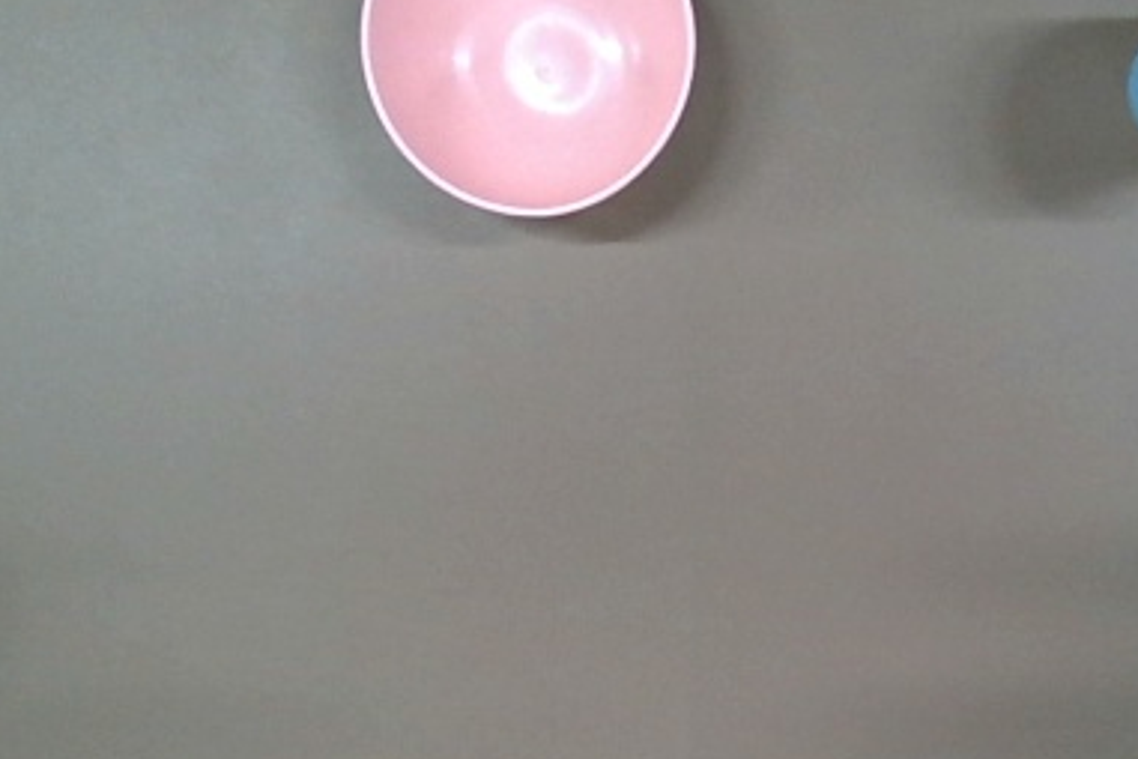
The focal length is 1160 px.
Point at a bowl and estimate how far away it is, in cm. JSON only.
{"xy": [527, 37], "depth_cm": 50.3}
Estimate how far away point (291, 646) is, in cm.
57.5
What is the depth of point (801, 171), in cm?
52.2
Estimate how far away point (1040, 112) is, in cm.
51.4
